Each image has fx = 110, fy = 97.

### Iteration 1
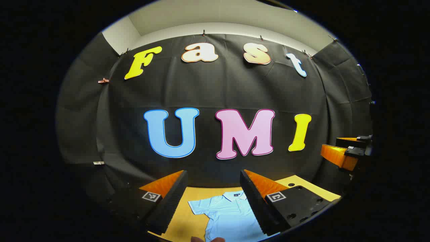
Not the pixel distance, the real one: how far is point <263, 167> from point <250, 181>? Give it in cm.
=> 62.9
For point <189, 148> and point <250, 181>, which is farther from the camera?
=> point <189, 148>

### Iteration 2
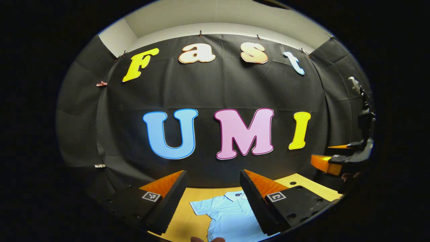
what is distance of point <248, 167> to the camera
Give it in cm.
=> 60.3
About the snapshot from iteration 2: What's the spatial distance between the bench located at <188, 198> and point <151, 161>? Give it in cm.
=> 36.6
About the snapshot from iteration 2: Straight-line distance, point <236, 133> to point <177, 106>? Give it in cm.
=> 37.7
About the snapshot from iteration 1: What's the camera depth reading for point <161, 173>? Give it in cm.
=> 58.6
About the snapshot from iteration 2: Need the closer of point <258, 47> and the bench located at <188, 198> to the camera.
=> bench located at <188, 198>
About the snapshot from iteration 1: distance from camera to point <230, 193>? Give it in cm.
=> 57.0
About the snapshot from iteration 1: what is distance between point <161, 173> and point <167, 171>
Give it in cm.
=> 6.4
